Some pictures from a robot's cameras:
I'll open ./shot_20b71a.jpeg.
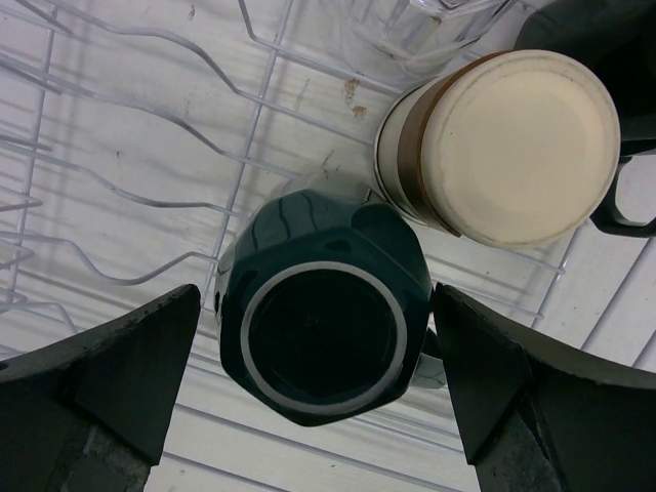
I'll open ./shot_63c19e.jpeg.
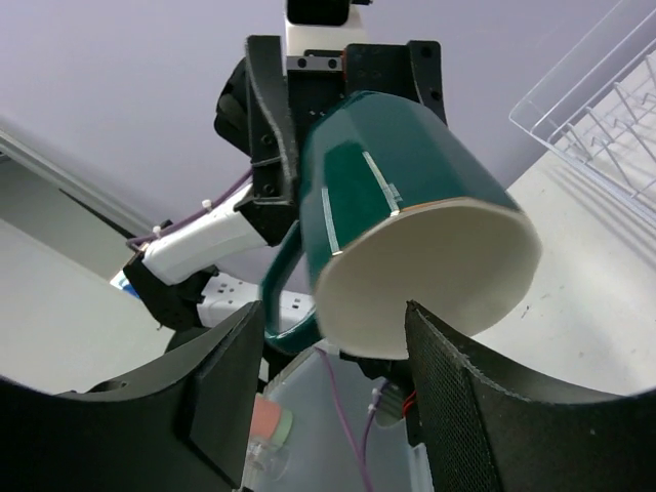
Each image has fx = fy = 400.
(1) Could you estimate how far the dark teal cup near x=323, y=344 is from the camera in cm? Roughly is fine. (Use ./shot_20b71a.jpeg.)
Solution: 11
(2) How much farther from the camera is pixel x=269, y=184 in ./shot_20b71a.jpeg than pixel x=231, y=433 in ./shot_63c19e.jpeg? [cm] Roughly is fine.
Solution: 13
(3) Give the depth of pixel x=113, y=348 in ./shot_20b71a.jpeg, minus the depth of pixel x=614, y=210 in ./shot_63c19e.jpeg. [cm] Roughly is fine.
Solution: -36
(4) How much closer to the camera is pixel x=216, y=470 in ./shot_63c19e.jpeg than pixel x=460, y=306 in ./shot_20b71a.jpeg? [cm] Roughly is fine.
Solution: 3
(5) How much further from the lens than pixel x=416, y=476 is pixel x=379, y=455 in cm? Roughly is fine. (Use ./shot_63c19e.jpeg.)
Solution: 8
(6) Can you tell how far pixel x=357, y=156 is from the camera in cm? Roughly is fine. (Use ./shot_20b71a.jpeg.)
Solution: 23
